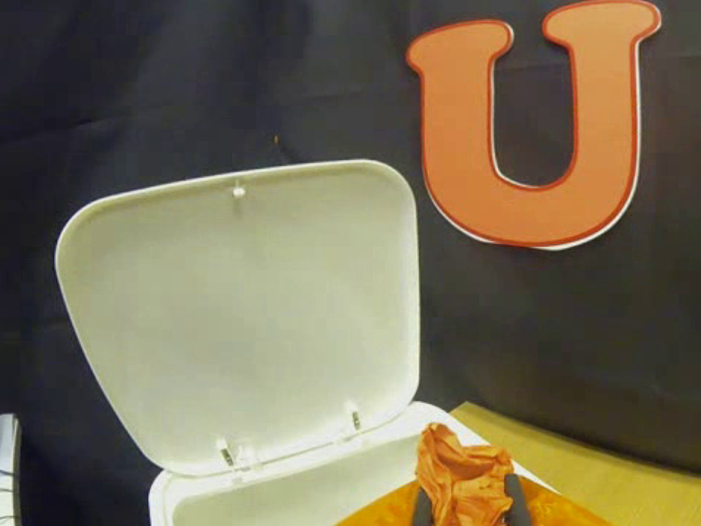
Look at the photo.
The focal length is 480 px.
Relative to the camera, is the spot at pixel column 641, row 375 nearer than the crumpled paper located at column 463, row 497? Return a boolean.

false

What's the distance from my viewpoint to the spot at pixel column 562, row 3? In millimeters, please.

411

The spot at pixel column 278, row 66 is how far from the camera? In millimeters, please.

669

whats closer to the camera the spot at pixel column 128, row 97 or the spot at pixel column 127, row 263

spot at pixel column 127, row 263

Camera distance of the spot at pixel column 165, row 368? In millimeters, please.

238

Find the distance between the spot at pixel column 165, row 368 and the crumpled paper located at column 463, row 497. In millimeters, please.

178

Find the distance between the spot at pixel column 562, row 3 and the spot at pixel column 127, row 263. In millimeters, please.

508

